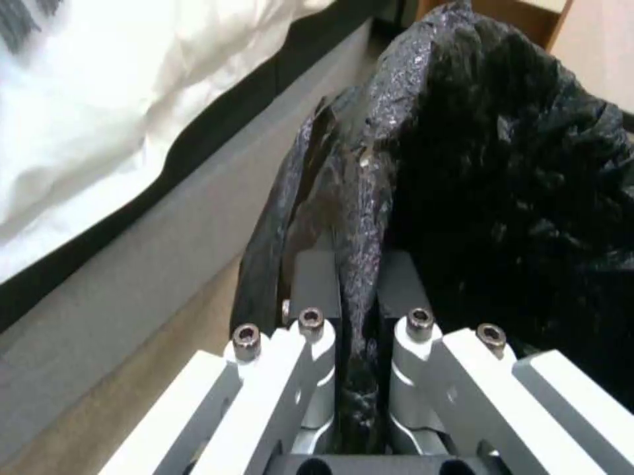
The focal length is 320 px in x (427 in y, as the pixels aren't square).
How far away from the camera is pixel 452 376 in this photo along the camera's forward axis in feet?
0.26

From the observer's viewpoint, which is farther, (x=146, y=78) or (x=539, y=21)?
(x=539, y=21)

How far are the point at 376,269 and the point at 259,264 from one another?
0.213 feet

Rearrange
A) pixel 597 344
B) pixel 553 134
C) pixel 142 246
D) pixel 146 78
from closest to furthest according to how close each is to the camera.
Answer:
pixel 553 134, pixel 597 344, pixel 146 78, pixel 142 246

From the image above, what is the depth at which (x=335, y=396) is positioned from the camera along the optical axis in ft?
0.34

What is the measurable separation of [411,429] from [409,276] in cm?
3.7

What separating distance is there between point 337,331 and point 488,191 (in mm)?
139

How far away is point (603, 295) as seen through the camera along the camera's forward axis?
0.19 m

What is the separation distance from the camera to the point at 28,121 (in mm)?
204

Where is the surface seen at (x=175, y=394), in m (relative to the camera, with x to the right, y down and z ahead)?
(-0.033, 0.026, 0.074)

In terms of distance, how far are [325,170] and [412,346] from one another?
67 mm

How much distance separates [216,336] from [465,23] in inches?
19.57

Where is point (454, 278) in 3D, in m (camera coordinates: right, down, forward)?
(0.091, 0.018, 0.218)

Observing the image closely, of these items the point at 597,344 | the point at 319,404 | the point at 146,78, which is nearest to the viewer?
the point at 319,404

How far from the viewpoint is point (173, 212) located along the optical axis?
1.452 feet

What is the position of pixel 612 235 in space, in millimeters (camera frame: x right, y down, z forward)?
(169, -3, 186)

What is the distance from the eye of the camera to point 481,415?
70mm

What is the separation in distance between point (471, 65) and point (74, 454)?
0.54 metres

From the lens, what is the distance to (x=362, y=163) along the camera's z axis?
10.8 cm

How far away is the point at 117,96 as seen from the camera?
24.4 centimetres

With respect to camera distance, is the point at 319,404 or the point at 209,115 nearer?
the point at 319,404

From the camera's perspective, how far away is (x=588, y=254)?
0.19 m

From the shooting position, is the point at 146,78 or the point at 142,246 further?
the point at 142,246
